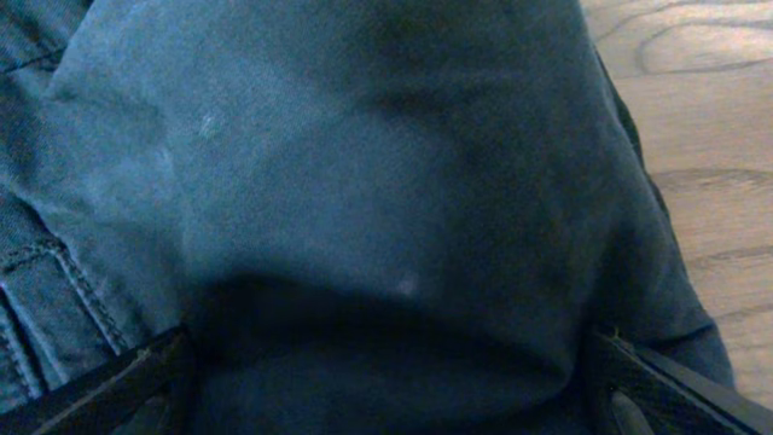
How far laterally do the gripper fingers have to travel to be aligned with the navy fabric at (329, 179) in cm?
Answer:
1.2 centimetres to the left
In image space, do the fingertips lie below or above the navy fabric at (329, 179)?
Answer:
Below
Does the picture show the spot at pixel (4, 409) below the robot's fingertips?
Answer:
Yes
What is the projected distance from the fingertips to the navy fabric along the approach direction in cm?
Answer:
Approx. 1.2 centimetres
